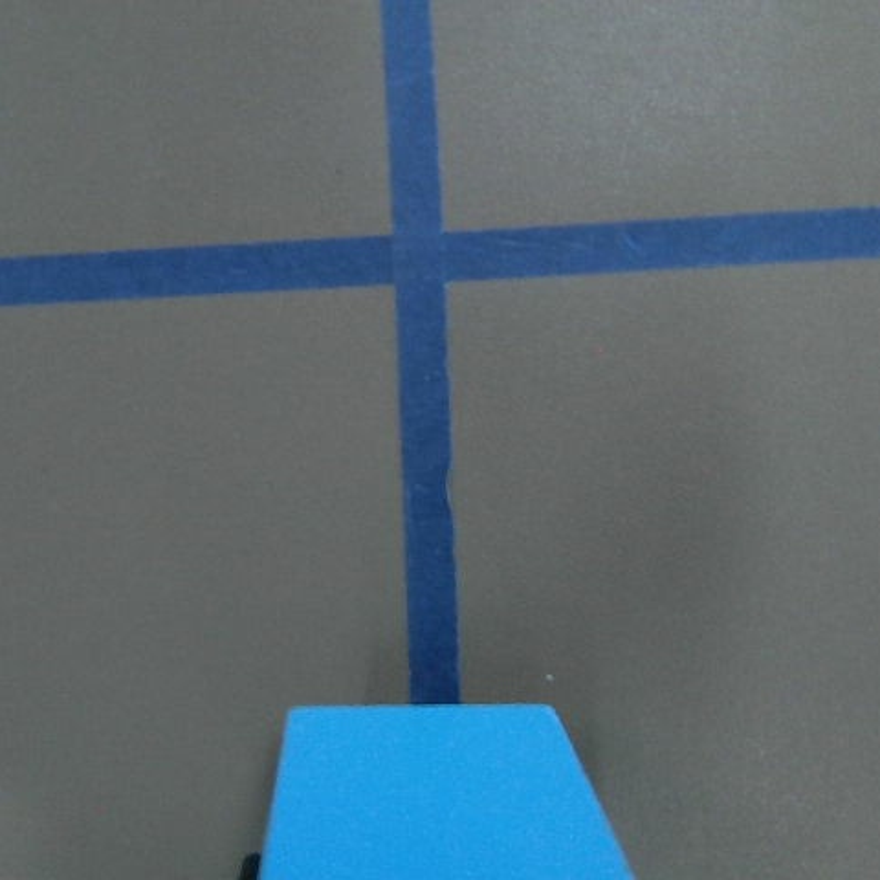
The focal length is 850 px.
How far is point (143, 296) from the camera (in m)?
0.172
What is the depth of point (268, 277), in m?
0.171
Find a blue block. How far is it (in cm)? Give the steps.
Pixel: (393, 792)
Opposite edges: (275, 792), (593, 792)
Apparent size = 593 - 275 = 318 px
Actual size: about 4.6 cm
Distance from the camera = focal length * actual size / apparent size = 850 * 4.6 / 318 = 12.3 cm
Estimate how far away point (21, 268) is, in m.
0.174
